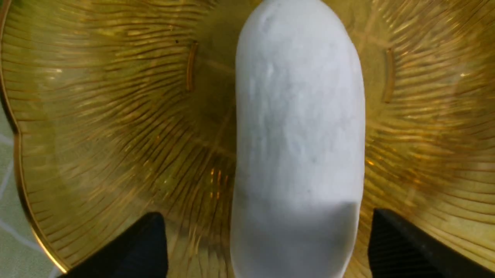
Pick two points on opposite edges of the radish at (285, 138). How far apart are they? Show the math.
Real size: about 4.8 cm
Opposite edges: (237, 137), (364, 141)
Apparent size = sqrt((364 - 237)^2 + (141 - 137)^2) = 127 px
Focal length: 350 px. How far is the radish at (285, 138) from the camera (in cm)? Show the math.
Distance = focal length * real size / apparent size = 350 * 4.8 / 127 = 13.2 cm
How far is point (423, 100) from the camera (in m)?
0.171
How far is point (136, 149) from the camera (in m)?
0.178
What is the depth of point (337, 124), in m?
0.125
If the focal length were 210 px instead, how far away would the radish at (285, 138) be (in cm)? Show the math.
Distance = focal length * real size / apparent size = 210 * 4.8 / 127 = 7.9 cm
